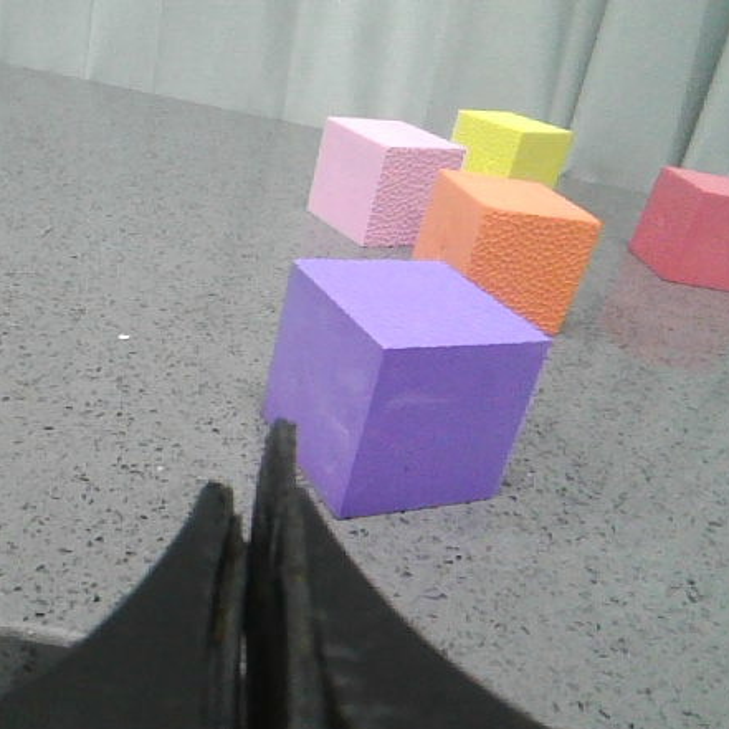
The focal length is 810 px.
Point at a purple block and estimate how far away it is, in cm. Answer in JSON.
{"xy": [405, 372], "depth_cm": 22.3}
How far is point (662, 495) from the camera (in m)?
0.289
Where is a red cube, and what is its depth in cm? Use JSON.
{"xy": [708, 230], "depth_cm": 50.4}
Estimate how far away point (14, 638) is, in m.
0.187
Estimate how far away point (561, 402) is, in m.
0.340
